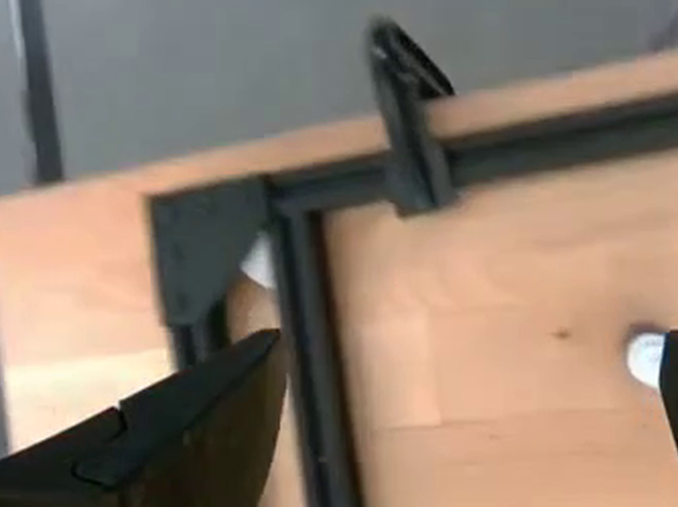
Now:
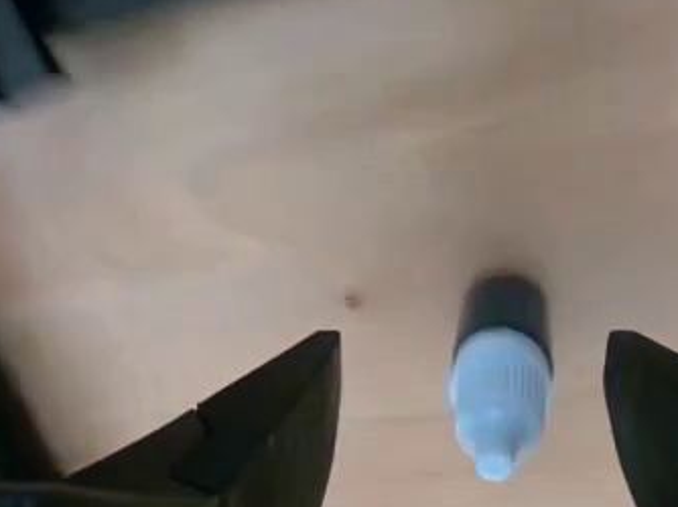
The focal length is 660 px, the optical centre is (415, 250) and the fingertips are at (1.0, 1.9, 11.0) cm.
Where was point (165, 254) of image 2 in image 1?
[461, 301]
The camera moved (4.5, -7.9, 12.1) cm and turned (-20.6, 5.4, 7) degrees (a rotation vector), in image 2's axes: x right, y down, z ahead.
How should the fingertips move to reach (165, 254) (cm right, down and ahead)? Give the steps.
Same point in image 1: (461, 301)
Lens distortion: small
Corrected for the turn = (461, 301) rotated by (20.6, -5.4, -7) degrees = (390, 57)
Parallax in x = 390 - 165 = 225 px
Pixels from centre = 390 - 415 = -25 px
Depth = (focal length × move right - pixels from centre × move ahead) / parallax = (660 × 4.5 - (-25) × 12.1) / 225 = (2970 - (-302.5)) / 225 = 3272.5 / 225 = 14.5 cm
Right of the camera = (x - centre x) × depth / focal length = (165 - 415) × 14.5 / 660 = -5.5 cm
Down from the camera = (y - centre y) × depth / focal length = (254 - 250) × 14.5 / 660 = 0.1 cm
From the fingertips = (right, down, depth) - fingertips = (-5.5, 0.1, 14.5) - (1.0, 1.9, 11.0) = (-6.5, -1.8, 3.5) cm
Between the fingers? no
